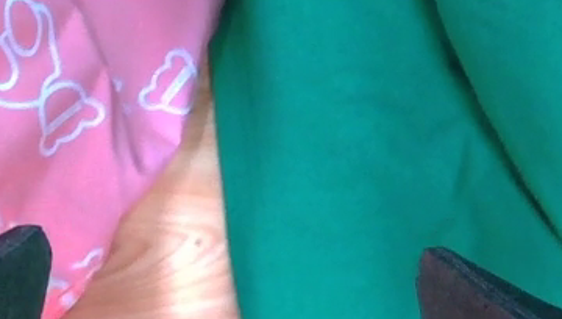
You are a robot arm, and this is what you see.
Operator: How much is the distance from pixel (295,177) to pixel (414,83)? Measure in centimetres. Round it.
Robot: 7 centimetres
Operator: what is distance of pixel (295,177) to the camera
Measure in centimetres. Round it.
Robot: 33 centimetres
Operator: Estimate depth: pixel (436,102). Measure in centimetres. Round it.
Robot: 33 centimetres
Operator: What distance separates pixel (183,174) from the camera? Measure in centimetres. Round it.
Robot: 34 centimetres
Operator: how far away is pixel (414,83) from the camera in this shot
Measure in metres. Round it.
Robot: 0.34 metres
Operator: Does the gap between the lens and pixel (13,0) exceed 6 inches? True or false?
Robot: true
